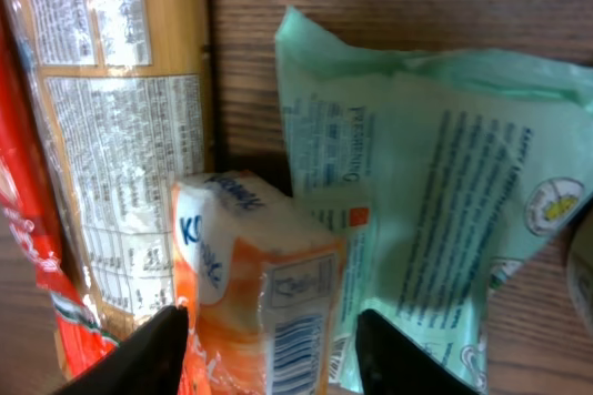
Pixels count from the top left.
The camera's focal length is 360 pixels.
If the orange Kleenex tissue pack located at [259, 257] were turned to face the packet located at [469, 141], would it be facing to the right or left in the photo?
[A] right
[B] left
[A] right
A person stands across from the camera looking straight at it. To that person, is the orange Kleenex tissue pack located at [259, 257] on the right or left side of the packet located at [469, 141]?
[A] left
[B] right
[B] right
